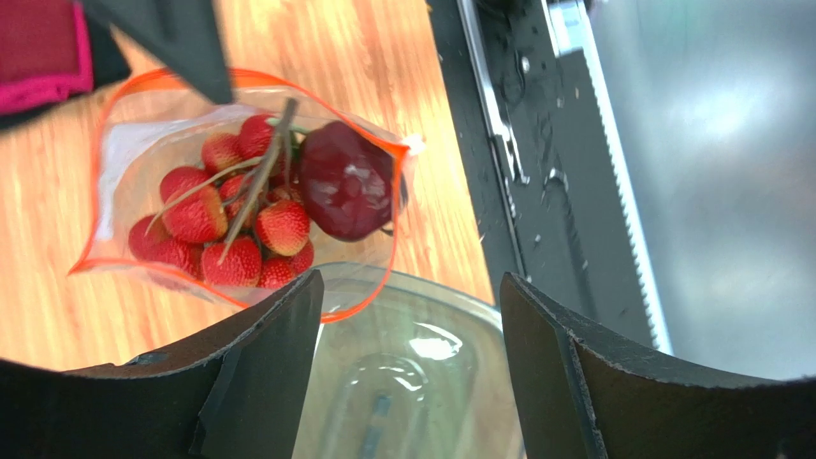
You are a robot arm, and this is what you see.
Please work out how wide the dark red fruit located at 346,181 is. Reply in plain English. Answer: Somewhere near 81 mm.
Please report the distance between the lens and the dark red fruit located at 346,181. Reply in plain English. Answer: Somewhere near 272 mm.
